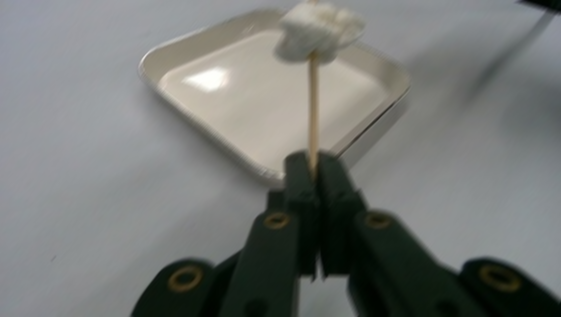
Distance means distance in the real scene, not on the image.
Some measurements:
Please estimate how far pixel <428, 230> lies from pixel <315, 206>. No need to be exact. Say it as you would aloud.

Ten centimetres

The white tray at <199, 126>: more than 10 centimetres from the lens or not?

Yes

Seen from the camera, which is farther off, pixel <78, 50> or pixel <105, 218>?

Pixel <78, 50>

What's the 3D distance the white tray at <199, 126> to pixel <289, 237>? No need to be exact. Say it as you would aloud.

Eleven centimetres

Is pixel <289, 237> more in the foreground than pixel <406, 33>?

Yes

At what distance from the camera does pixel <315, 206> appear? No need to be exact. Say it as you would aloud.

Eight centimetres

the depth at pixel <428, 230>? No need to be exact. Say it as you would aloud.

Fifteen centimetres

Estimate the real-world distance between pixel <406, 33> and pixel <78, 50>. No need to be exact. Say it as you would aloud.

Thirty-one centimetres

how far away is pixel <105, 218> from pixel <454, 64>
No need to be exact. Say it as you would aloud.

Thirty centimetres

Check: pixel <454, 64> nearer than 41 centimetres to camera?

Yes

